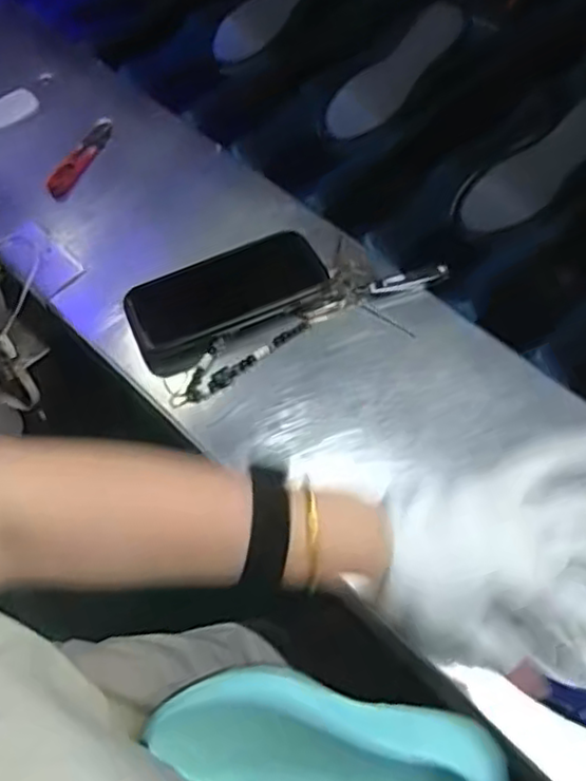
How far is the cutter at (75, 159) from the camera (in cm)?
73.0
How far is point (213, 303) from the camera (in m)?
0.615
